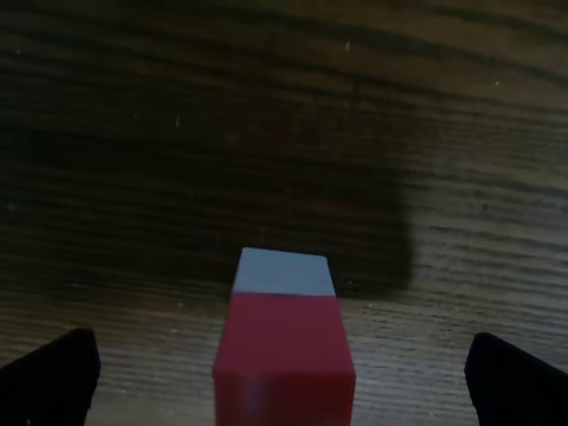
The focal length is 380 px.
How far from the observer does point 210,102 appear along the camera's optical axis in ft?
0.344

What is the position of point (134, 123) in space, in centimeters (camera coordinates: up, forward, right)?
(2.5, 10.6, -4.2)

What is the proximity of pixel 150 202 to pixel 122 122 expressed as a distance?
2.4cm

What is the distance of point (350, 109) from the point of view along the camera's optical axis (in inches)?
4.17

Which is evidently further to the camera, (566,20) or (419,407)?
(419,407)

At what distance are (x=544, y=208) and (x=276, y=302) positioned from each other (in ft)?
0.285

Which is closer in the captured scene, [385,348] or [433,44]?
[433,44]

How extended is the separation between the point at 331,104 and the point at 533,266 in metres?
0.081

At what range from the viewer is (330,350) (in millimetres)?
72

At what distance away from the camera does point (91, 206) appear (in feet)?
0.369

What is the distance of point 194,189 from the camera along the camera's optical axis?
11.2 cm

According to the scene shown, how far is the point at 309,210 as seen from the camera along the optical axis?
0.114 m

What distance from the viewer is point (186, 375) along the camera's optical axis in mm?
130

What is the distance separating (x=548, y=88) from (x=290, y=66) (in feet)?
0.232

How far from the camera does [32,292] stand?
0.120m

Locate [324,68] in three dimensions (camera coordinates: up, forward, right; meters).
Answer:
(0.039, 0.103, 0.011)

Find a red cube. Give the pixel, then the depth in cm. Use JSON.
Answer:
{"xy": [283, 348], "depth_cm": 7.2}
